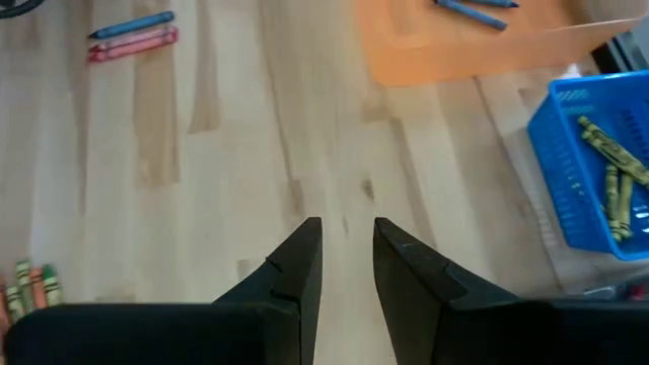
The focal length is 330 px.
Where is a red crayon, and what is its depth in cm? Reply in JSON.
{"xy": [102, 56], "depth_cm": 34.2}
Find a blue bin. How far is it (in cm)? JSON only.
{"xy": [606, 97], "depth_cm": 30.9}
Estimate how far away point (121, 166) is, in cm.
31.0
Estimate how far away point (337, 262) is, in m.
0.287
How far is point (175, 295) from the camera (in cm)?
27.7
